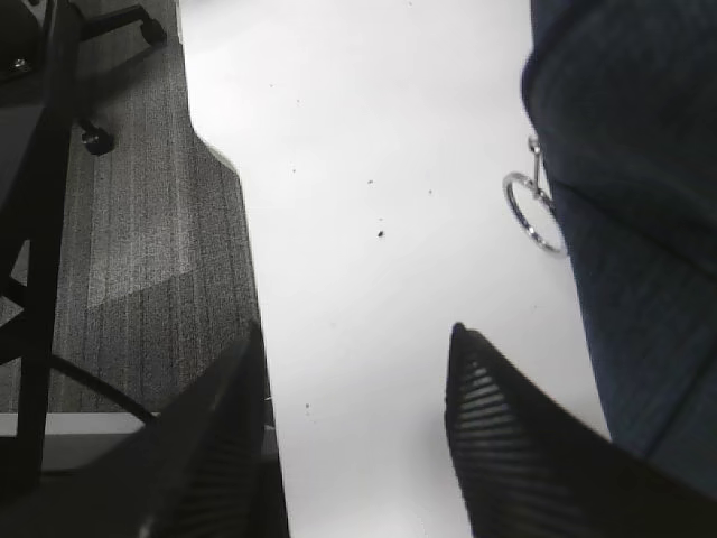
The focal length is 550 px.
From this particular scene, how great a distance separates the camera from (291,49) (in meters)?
0.342

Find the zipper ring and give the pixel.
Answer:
(536, 212)

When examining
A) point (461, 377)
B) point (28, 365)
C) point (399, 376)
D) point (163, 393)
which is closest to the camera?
point (461, 377)

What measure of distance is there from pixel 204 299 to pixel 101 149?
723 millimetres

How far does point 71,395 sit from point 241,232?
0.501m

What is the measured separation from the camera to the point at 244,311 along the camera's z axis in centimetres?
122.0

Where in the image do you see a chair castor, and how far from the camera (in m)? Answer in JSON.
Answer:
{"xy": [98, 142], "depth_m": 1.666}

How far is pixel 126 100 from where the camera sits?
1.750 m

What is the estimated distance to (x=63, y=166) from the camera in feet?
1.139

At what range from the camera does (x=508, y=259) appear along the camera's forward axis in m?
0.233

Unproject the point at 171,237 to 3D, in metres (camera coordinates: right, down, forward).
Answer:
(-0.479, -0.029, 1.396)

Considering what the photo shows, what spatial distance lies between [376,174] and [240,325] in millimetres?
991

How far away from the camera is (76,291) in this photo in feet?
4.613

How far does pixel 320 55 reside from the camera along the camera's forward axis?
33.2cm

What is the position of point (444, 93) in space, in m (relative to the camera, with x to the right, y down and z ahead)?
(0.043, -0.081, 0.289)

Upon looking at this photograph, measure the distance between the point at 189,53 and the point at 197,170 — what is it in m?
1.168

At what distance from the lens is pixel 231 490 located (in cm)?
9.1

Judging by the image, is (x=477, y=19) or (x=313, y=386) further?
(x=477, y=19)

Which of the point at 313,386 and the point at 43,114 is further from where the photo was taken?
the point at 43,114
